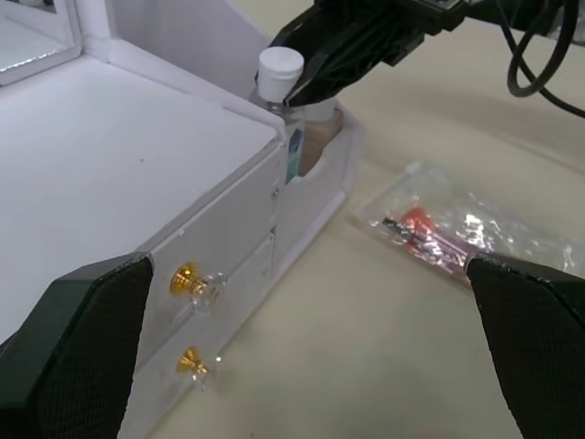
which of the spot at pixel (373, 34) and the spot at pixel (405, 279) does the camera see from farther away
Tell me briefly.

That's the spot at pixel (405, 279).

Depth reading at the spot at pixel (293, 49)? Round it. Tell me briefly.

It's 23 centimeters away.

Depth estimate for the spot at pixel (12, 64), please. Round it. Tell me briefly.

Roughly 23 centimeters from the viewpoint.

